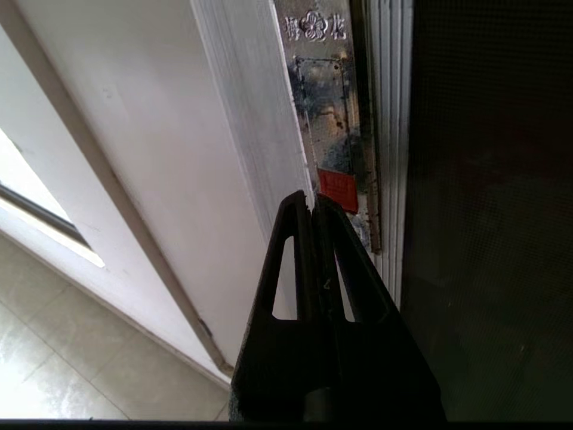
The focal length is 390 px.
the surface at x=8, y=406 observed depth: 64.0 in.
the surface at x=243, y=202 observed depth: 23.5 in.
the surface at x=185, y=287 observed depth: 42.4 in.
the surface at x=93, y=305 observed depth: 76.1 in.
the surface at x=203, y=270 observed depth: 35.3 in.
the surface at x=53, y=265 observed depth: 84.1 in.
